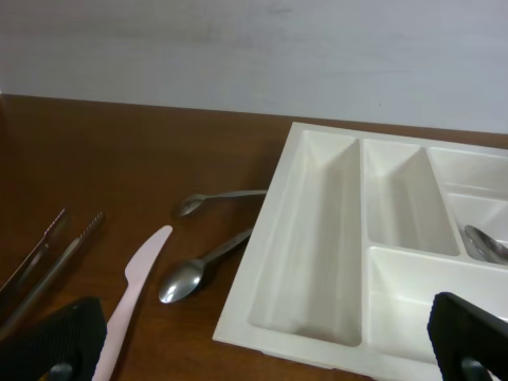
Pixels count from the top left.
**Question:** My fingers vs the tray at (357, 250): how far apart, left to right, in inches? Format: JSON Positive means left.
**Answer:** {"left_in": -3.0}

**Question:** For this image, determine the depth of the tray. In inches, please. Format: JSON
**Answer:** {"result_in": 11.7}

